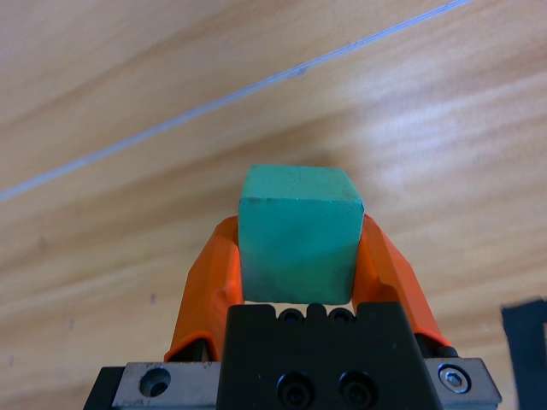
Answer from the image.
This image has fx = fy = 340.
> in the picture how much farther away the spot at (38, 298) is than the spot at (447, 383)
[cm] A rough figure will do. Just the number.
14
> depth of the spot at (341, 371)
[cm] A rough figure will do. Just the number.
6
> How much distance separates the camera from the spot at (49, 144)? [cm] A rough figure will do. Just the number.
17
